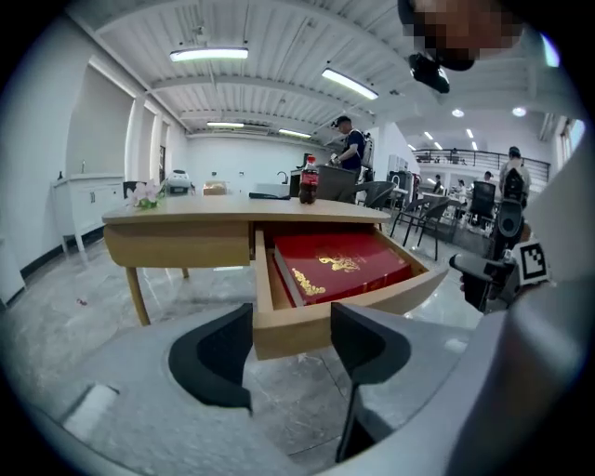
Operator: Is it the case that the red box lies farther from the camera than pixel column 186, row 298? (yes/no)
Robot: no
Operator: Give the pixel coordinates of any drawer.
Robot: column 324, row 316
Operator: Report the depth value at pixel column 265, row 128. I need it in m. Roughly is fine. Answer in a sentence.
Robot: The estimated depth of pixel column 265, row 128 from the camera is 4.3 m.
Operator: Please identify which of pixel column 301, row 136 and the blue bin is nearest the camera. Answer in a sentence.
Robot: I'd need a view that shows the blue bin, and this one doesn't.
